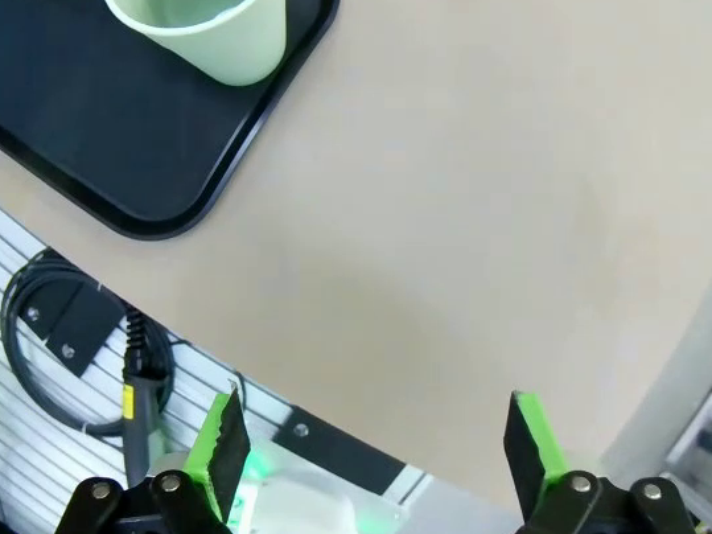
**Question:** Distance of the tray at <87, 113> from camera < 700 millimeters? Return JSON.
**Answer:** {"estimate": true}

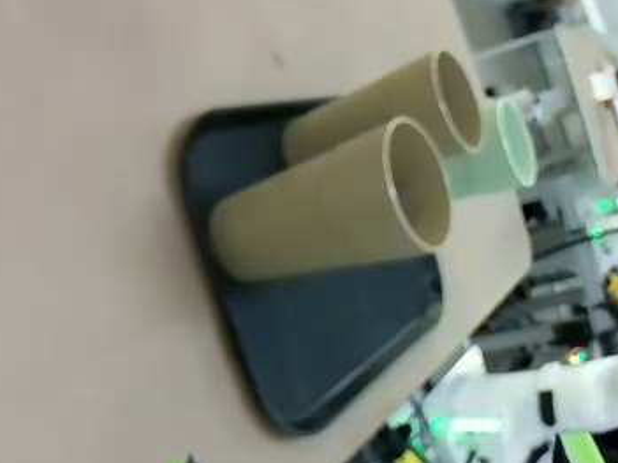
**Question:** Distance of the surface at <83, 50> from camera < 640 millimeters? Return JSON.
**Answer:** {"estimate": true}

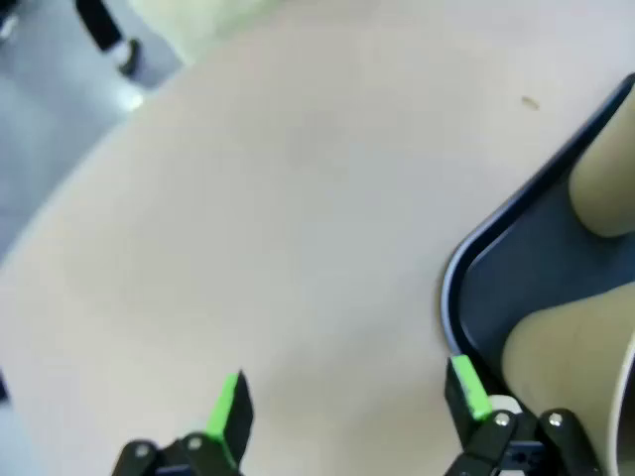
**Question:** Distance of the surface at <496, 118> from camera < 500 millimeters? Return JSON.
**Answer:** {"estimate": true}

